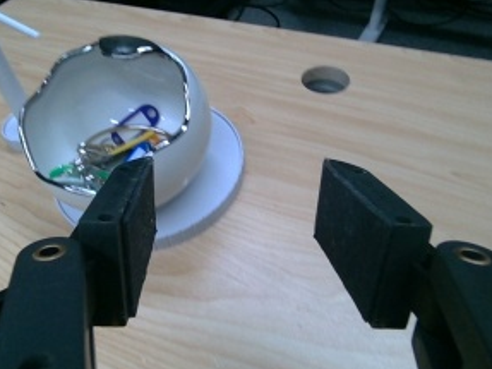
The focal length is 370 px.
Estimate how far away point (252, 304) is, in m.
0.250
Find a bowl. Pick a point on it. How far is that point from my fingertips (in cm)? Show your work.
Where the fingertips would meet: pixel (236, 196), depth ≈ 11.2 cm
Bowl: pixel (117, 107), depth ≈ 32.5 cm
Forward = object depth - fingertip depth = 32.5 - 11.2 = 21.3 cm
Right of the fingertips ≈ -8.7 cm
Down from the fingertips ≈ -6.5 cm
Total distance = √(forward² + right² + down²) = √(21.3² + (-8.7)² + (-6.5)²) = 23.9 cm
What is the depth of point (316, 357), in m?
0.224
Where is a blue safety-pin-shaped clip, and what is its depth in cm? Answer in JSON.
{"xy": [150, 112], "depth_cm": 32.6}
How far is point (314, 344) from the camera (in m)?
0.230
